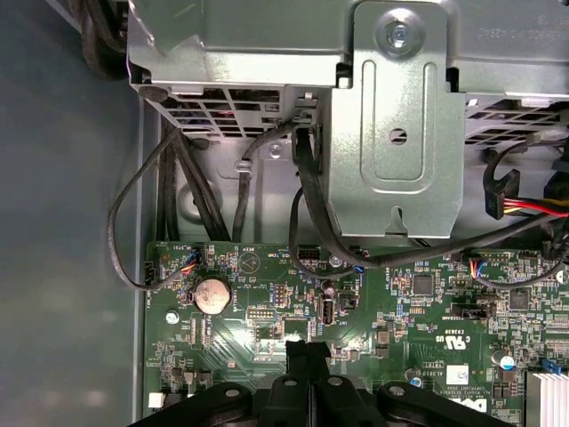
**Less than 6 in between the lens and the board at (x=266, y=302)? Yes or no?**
No.

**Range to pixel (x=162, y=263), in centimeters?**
20.4 cm.

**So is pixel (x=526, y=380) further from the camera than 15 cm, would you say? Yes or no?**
Yes.

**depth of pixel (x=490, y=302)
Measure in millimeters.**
206 mm.

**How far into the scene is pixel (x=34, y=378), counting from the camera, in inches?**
4.6 in.

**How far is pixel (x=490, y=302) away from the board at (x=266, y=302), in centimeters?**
13.3 cm.

